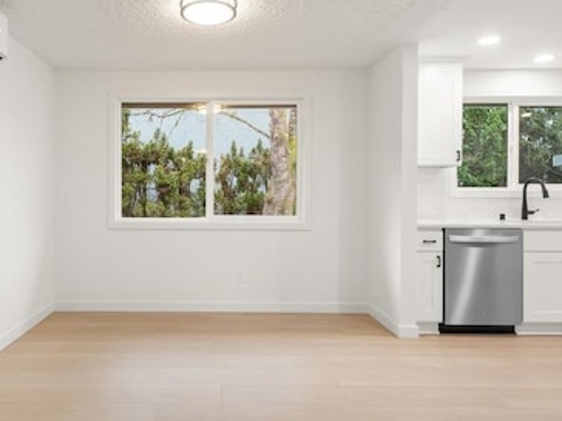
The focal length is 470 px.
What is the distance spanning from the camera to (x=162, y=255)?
453 cm

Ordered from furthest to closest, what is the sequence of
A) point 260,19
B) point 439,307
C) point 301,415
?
1. point 439,307
2. point 260,19
3. point 301,415

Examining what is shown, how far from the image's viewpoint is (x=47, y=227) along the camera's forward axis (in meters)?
4.17

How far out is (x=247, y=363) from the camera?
3252 mm

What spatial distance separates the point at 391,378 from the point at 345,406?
0.57 m

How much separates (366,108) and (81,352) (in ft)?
11.0

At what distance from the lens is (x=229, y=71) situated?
4557 mm

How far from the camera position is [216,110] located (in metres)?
4.68

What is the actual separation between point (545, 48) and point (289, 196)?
251 cm

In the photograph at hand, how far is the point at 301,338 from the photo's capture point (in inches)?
153

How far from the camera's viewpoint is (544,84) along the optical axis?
4932mm

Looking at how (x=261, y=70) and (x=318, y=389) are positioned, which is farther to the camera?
(x=261, y=70)

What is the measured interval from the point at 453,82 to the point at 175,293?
10.5 ft

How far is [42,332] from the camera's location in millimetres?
3724

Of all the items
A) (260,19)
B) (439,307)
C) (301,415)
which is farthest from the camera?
(439,307)

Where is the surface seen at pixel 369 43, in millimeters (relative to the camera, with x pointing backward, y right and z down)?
(-3894, 695, -1352)

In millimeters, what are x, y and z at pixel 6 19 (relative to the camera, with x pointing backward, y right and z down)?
(-2943, -1863, -1303)

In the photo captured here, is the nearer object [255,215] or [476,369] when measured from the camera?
[476,369]

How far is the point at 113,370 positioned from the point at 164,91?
2.68 metres

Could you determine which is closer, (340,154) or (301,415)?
(301,415)

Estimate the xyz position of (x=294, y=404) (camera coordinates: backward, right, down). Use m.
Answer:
(-2.65, 0.05, 1.05)

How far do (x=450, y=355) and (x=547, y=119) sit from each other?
2788mm

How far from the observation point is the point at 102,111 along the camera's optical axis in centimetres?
442
